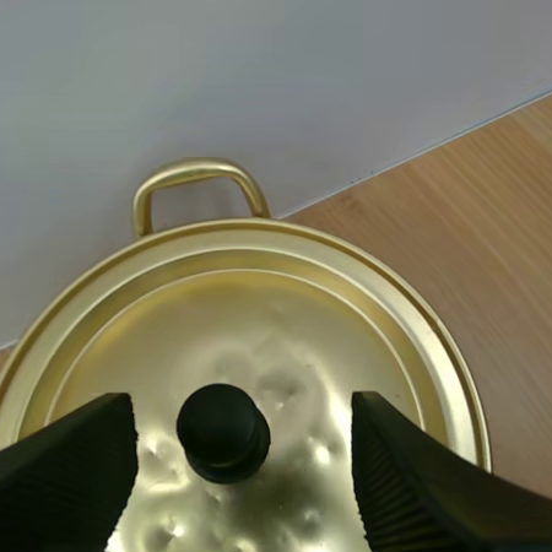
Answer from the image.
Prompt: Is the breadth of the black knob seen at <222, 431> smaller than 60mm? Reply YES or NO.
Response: YES

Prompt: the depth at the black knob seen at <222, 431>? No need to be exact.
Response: 14cm

